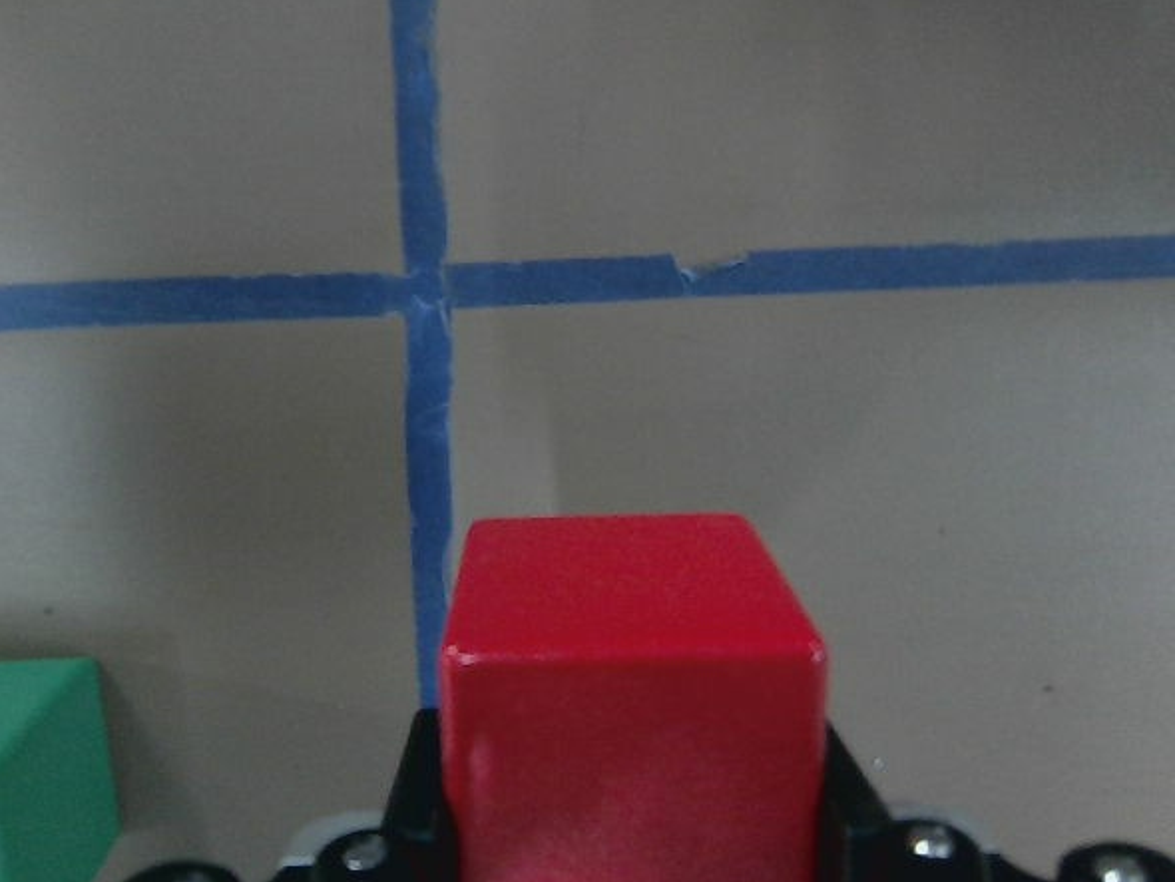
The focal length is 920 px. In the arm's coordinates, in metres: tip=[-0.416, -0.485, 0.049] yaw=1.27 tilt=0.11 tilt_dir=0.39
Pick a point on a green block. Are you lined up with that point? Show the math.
Green block: pixel (8, 805)
Where the gripper would land: (577, 614)
Offset right in the image ≈ -0.112 m
Offset up in the image ≈ -0.014 m
Image right, in the arm's axes = (cos(yaw), sin(yaw)) = (cos(1.27), sin(1.27)) = (0.296, 0.955)
Image up, in the arm's axes = (-sin(yaw), cos(yaw)) = (-0.955, 0.296)
Move = offset right · image right + offset up · image up = -0.112 · (0.296, 0.955) + (-0.014) · (-0.955, 0.296) = (-0.020, -0.111) m
New position = tip + move = (-0.416, -0.485) + (-0.020, -0.111) = (-0.436, -0.596) m
Length of the move = √((-0.020)² + (-0.111)²) = 0.113 m
Lined up (within 0.02 m)? 0.113 ≥ 0.02, so no
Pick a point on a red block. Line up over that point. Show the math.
Red block: pixel (632, 661)
Where the gripper would land: (577, 614)
Offset right in the image ≈ -0.003 m
Offset up in the image ≈ 0.038 m (measured parallel to the ground, though from here the point appears below the landing spot)
Image right, in the arm's axes = (cos(yaw), sin(yaw)) = (cos(1.27), sin(1.27)) = (0.296, 0.955)
Image up, in the arm's axes = (-sin(yaw), cos(yaw)) = (-0.955, 0.296)
Move = offset right · image right + offset up · image up = -0.003 · (0.296, 0.955) + 0.038 · (-0.955, 0.296) = (-0.037, 0.008) m
New position = tip + move = (-0.416, -0.485) + (-0.037, 0.008) = (-0.453, -0.477) m
Length of the move = √((-0.037)² + 0.008²) = 0.038 m
Lined up to begin with (within 0.02 m)? 0.038 ≥ 0.02, so no
